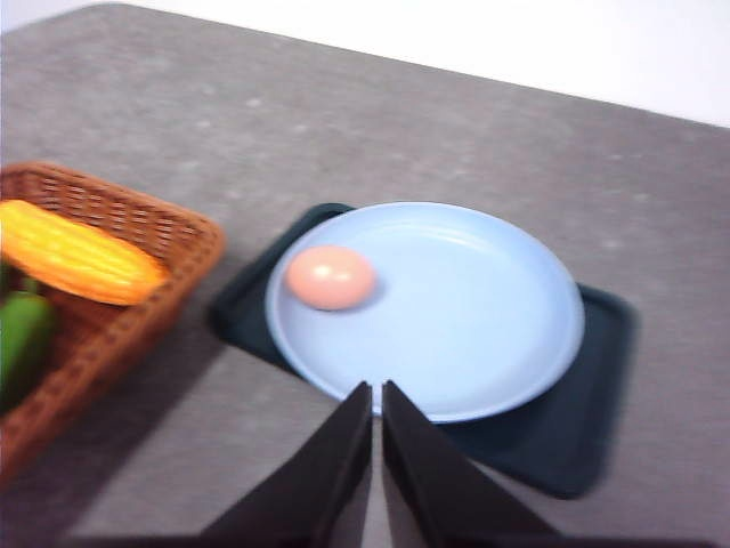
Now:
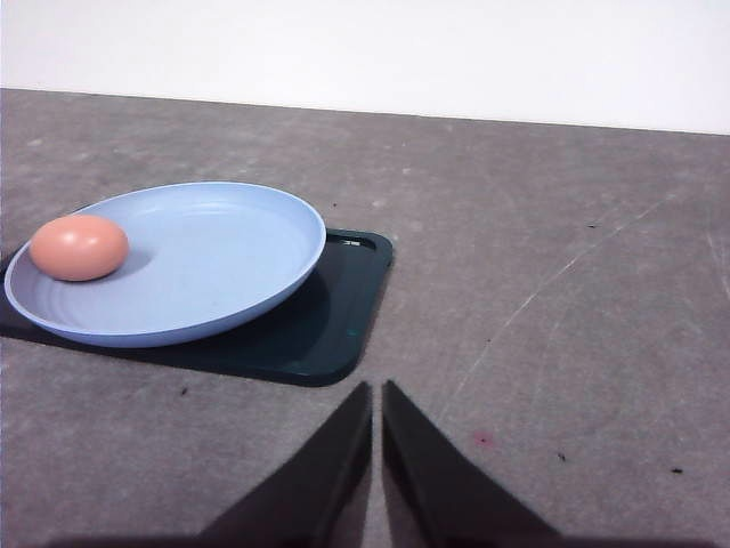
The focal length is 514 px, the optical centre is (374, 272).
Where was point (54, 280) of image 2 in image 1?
[303, 305]
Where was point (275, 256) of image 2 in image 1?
[510, 312]
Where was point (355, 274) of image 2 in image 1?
[594, 350]
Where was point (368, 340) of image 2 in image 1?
[614, 447]
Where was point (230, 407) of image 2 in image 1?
hidden
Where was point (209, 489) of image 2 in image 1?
out of view
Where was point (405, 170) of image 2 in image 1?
[640, 197]
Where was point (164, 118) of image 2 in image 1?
[372, 83]
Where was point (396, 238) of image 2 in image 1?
[637, 301]
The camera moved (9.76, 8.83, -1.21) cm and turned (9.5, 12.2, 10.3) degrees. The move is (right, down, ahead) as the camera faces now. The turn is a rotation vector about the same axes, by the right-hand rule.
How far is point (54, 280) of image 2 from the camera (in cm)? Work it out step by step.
Match in image 1: (303, 305)
Lens distortion: small
With the camera's turn undone = (303, 305) rotated by (-9.5, -12.2, -10.3) degrees = (199, 420)
Shift in x = 199 - 54 = 145 px
Pixels from centre = 199 - 374 = -175 px
Depth = (focal length * move right - pixels from centre * move ahead) / shift = (514 * 9.76 - (-175) * (-1.21)) / 145 = (5016.64 - 211.75) / 145 = 4804.89 / 145 = 33.1 cm
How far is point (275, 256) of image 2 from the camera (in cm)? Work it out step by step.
Match in image 1: (510, 312)
Lens distortion: small
With the camera's turn undone = (510, 312) rotated by (-9.5, -12.2, -10.3) degrees = (412, 381)
Shift in x = 412 - 275 = 137 px
Pixels from centre = 412 - 374 = 38 px
Depth = (focal length * move right - pixels from centre * move ahead) / shift = (514 * 9.76 - 38 * (-1.21)) / 137 = (5016.64 - (-45.98)) / 137 = 5062.62 / 137 = 37.0 cm
